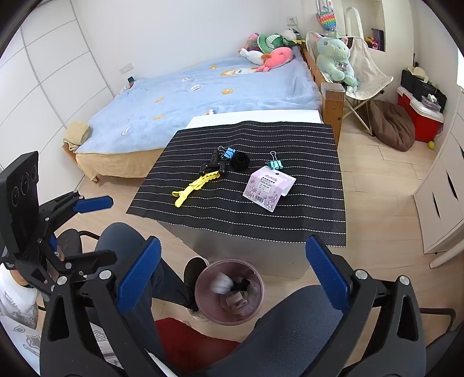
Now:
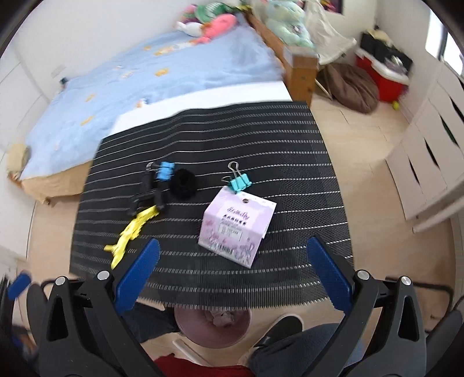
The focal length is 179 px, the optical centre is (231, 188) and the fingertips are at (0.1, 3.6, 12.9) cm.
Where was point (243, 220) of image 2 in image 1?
[273, 181]
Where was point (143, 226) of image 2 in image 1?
[206, 183]
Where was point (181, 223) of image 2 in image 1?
[234, 183]
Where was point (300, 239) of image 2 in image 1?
[308, 201]
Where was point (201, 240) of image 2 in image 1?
[245, 193]
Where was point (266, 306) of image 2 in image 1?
[277, 240]
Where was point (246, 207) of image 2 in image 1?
[277, 176]
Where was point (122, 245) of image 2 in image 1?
[187, 192]
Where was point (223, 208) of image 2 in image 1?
[262, 174]
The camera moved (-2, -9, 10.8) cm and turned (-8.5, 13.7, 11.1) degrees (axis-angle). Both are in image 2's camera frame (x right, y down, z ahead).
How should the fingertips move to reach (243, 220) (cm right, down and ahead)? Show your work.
In image 1: (273, 181)
Lens distortion: small
Without the rotation = (273, 181) rotated by (8.5, -13.7, -11.1) degrees = (225, 151)
Parallax in y = 151 − 220 = -69 px
Pixels from centre = 151 − 188 = -37 px
Depth = (focal length × move down − pixels from centre × move ahead) / parallax = (179 × (-9) − (-37) × 10.8) / (-69) = (-1611 − (-399.6)) / (-69) = -1211.4 / (-69) = 17.6 cm
Right of the camera = (x − centre x) × depth / focal length = (243 − 231) × 17.6 / 179 = 1.2 cm
Down from the camera = (y − centre y) × depth / focal length = (220 − 188) × 17.6 / 179 = 3.1 cm
From the fingertips = (right, down, depth) − fingertips = (1.2, 3.1, 17.6) − (0.1, 3.6, 12.9) = (1.1, -0.5, 4.7) cm
Would closing now pinch that exact spot? no
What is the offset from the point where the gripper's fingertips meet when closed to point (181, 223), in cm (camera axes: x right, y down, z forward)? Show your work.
In image 1: (234, 183)
Lens distortion: small
Without the rotation = (234, 183) rotated by (8.5, -13.7, -11.1) degrees = (187, 159)
Parallax in y = 159 − 223 = -64 px
Pixels from centre = 159 − 188 = -29 px
Depth = (focal length × move down − pixels from centre × move ahead) / parallax = (179 × (-9) − (-29) × 10.8) / (-64) = (-1611 − (-313.2)) / (-64) = -1297.8 / (-64) = 20.3 cm
Right of the camera ≈ -5.9 cm
Down from the camera ≈ 4.2 cm
From the fingertips = (right, down, depth) − fingertips = (-5.9, 4.2, 20.3) − (0.1, 3.6, 12.9) = (-6.0, 0.6, 7.4) cm
Would closing now pinch that exact spot? no
